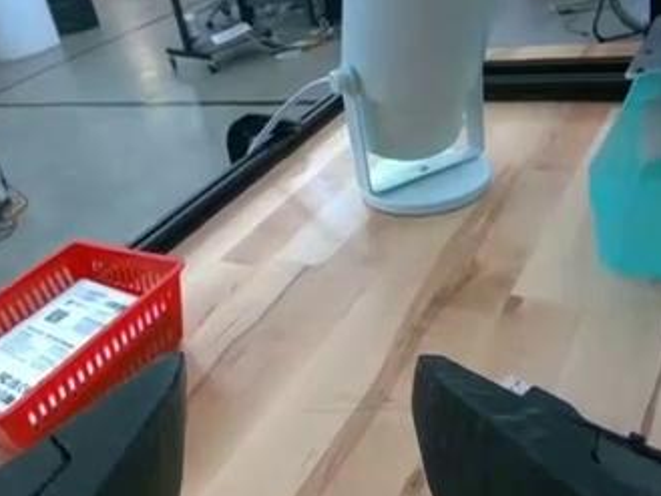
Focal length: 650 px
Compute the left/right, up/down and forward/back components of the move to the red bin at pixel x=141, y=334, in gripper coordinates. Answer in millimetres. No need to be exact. The gripper should go 87 mm to the left, 155 mm down and 346 mm forward.
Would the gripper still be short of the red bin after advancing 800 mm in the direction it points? no
